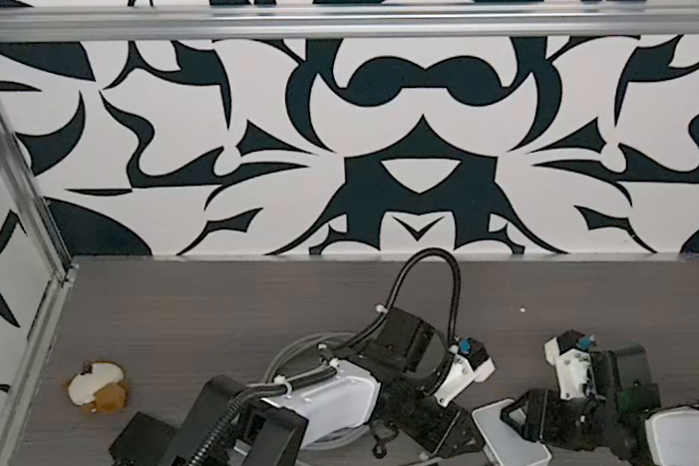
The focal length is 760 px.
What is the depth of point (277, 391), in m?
0.644
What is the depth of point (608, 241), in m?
1.272
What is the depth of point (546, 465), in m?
0.990
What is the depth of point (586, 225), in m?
1.253
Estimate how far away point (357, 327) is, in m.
1.149
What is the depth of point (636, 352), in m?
0.838
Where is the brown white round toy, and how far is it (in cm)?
(102, 388), 104.0 cm
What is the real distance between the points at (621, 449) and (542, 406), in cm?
14.3
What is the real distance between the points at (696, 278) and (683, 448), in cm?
61.3
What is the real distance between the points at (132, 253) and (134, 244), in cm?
2.5
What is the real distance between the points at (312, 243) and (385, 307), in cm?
41.8
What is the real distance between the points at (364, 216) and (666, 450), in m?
0.661
